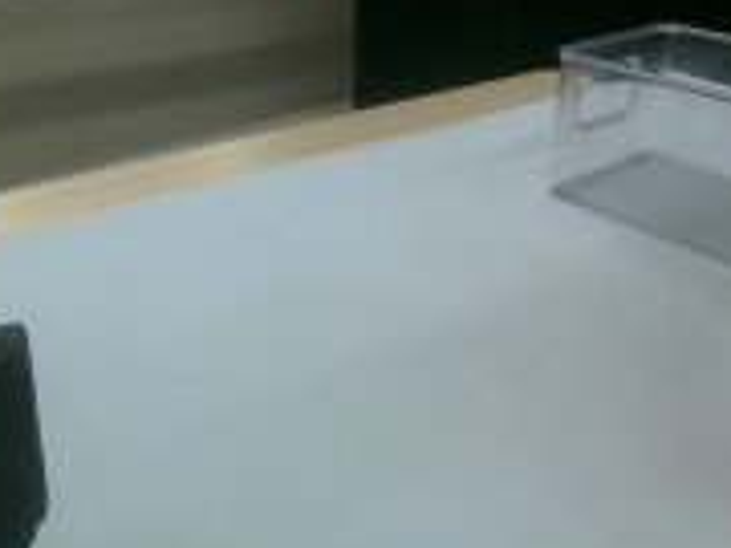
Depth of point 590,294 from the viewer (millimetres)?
363 millimetres
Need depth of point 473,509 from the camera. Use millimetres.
249 millimetres
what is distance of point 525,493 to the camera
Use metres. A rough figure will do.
0.26 metres
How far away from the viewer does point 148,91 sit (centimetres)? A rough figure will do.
164 centimetres
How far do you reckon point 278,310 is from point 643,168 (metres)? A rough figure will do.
0.19 metres
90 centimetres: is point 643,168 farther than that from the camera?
no
